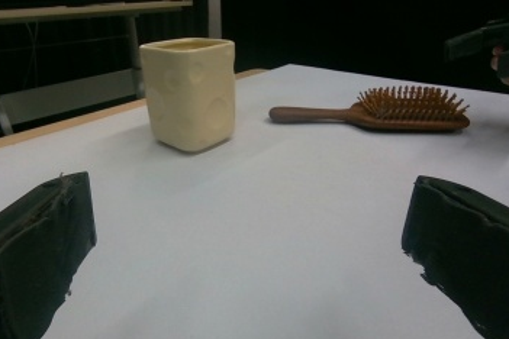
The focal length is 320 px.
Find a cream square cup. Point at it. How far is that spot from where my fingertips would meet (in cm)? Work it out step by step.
Where the fingertips would meet: at (245, 194), depth ~ 11.4 cm
Cream square cup: at (187, 64), depth ~ 29.8 cm
Ahead = object depth - fingertip depth = 29.8 - 11.4 = 18.4 cm
Right of the fingertips ~ -3.9 cm
Down from the fingertips ~ -11.1 cm
Distance = sqrt(ahead**2 + right**2 + down**2) = sqrt(18.4**2 + (-3.9)**2 + (-11.1)**2) = 21.8 cm
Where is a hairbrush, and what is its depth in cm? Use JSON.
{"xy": [405, 107], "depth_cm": 38.8}
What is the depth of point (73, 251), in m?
0.081
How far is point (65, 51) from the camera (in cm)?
167.5
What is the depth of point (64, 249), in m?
0.078
